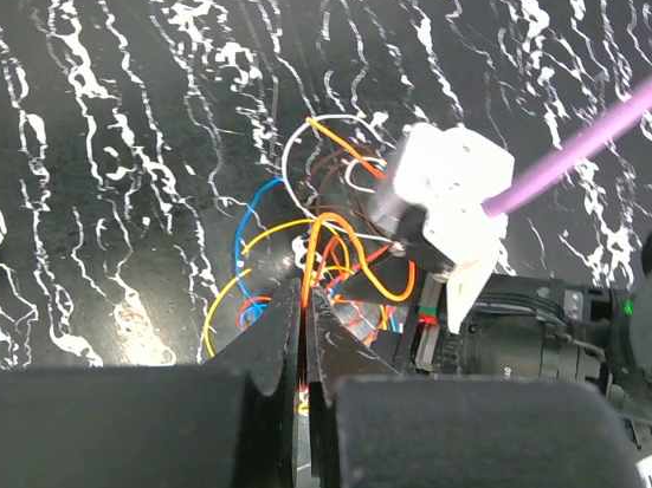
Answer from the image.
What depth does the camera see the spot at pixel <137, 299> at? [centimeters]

~39.9 cm

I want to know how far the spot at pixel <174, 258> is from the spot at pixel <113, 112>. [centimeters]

~13.9 cm

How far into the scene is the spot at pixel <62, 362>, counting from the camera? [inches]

~15.2 in

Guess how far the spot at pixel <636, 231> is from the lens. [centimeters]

~49.6 cm

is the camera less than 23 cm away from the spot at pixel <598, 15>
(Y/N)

N

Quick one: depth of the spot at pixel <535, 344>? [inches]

~8.2 in

